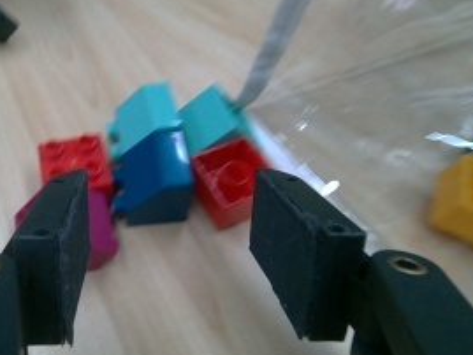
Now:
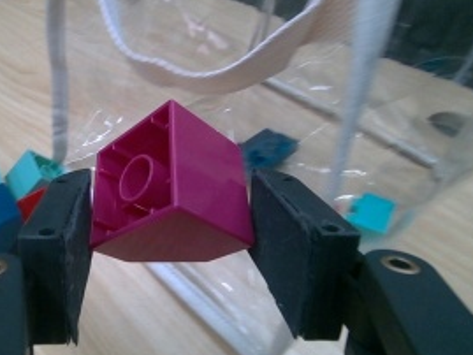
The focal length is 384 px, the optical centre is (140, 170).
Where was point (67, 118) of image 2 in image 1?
[285, 48]
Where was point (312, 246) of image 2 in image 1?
on the gripper
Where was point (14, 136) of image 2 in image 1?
[177, 61]
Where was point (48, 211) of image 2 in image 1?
on the gripper
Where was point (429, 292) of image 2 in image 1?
on the gripper
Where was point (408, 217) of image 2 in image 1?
out of view
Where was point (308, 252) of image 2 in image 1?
on the gripper
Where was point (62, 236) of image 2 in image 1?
on the gripper
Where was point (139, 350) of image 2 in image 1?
out of view
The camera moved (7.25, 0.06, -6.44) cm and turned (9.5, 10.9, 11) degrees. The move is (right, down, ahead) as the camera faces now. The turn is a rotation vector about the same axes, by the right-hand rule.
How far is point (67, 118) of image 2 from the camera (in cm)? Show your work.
Match in image 1: (285, 48)
Lens distortion: small
Corrected for the turn = (285, 48) rotated by (-9.5, -10.9, -11) degrees = (185, 102)
Disparity in x = 185 - 67 = 118 px
Pixels from centre = 185 - 140 = 45 px
Depth = (focal length · move right - pixels from centre · move ahead) / disparity = (384 · 7.25 - 45 · (-6.44)) / 118 = (2784 - (-289.8)) / 118 = 3073.8 / 118 = 26.0 cm
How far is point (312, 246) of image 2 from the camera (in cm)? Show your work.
Match in image 1: it moves with the camera, so can't triangulate
Depth ≈ 7.0 cm
